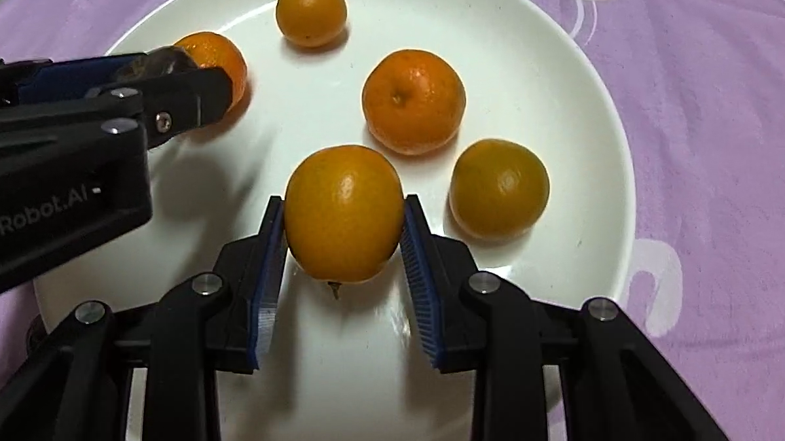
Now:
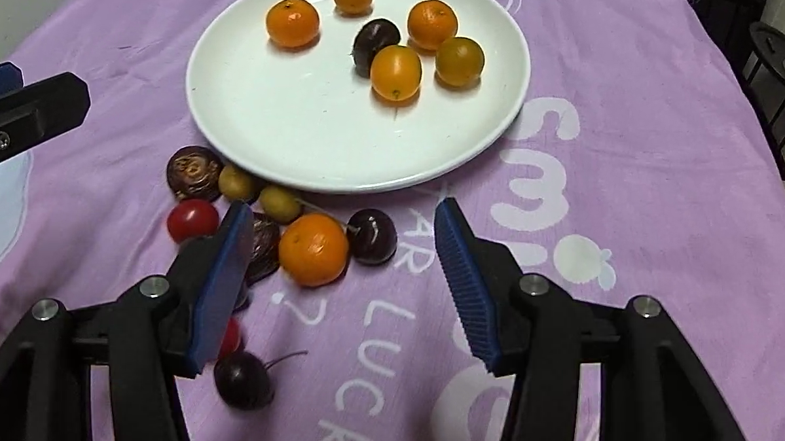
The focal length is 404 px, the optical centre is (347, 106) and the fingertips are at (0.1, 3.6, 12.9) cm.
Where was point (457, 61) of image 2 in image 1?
[498, 203]
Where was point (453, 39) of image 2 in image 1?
[478, 149]
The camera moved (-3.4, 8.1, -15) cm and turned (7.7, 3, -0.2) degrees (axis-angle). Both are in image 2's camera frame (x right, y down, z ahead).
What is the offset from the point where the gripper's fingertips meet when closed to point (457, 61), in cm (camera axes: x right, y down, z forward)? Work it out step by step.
Match in image 1: (498, 203)
Lens distortion: small
With the camera's turn undone = (498, 203) rotated by (-7.7, -3, 0.2) degrees = (480, 261)
Disparity in y = 261 - 61 = 200 px
Pixels from centre = 261 - 106 = 155 px
Depth = (focal length * move down - pixels from centre * move ahead) / disparity = (404 * 8.1 - 155 * (-15)) / 200 = (3272.4 - (-2325)) / 200 = 5597.4 / 200 = 28.0 cm
Right of the camera ~ 7.9 cm
Down from the camera ~ -3.2 cm
From the fingertips = (right, down, depth) - fingertips = (7.9, -3.2, 28.0) - (0.1, 3.6, 12.9) = (7.8, -6.8, 15.1) cm
Would the fingertips close on that exact spot? no
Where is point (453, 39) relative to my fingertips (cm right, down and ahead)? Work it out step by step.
Match in image 1: (478, 149)
Lens distortion: small
With the camera's turn undone = (478, 149) rotated by (-7.7, -3, 0.2) degrees = (458, 204)
Disparity in y = 204 - 39 = 165 px
Pixels from centre = 204 - 106 = 98 px
Depth = (focal length * move down - pixels from centre * move ahead) / disparity = (404 * 8.1 - 98 * (-15)) / 165 = (3272.4 - (-1470)) / 165 = 4742.4 / 165 = 28.7 cm
Right of the camera ~ 7.8 cm
Down from the camera ~ -4.9 cm
From the fingertips = (right, down, depth) - fingertips = (7.8, -4.9, 28.7) - (0.1, 3.6, 12.9) = (7.7, -8.5, 15.8) cm
Would the fingertips close on that exact spot? no
